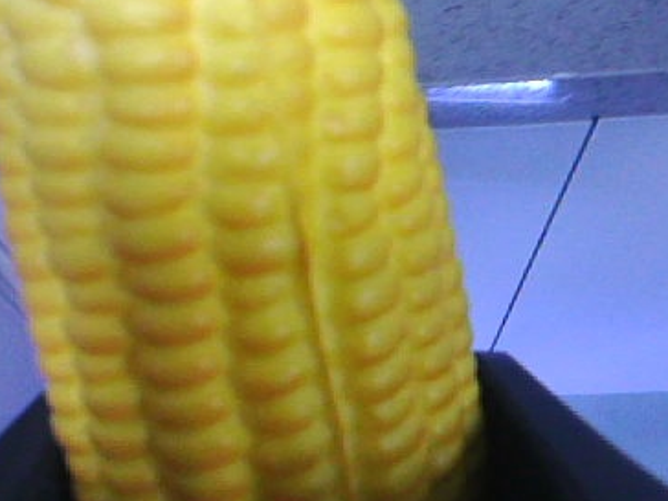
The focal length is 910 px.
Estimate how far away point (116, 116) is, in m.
0.079
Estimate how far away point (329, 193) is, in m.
0.084
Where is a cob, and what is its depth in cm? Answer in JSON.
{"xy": [221, 182], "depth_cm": 8.1}
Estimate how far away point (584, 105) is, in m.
0.493
